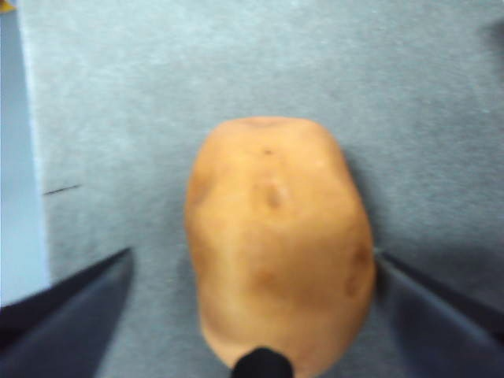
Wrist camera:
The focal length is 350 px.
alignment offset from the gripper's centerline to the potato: Right 6 millimetres, up 22 millimetres.
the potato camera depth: 99 millimetres.
